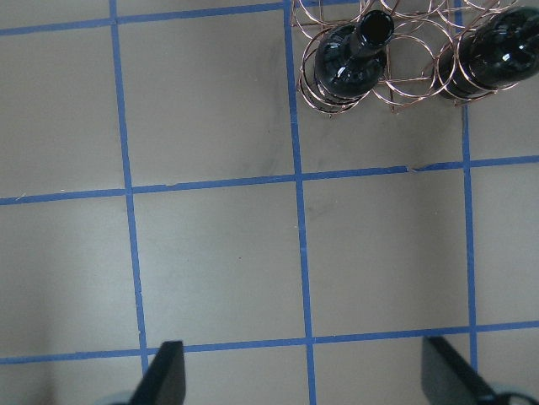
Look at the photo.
Only counting the approach direction, the black wine bottle at (350, 61) is forward of the fingertip plane by 8.4 inches.
Seen from the wrist camera, the black wine bottle at (350, 61) sits off the gripper axis vertically, at 6.7 inches up.
The left/right gap between the gripper fingers and the black wine bottle at (350, 61) measures 2.4 inches to the right.
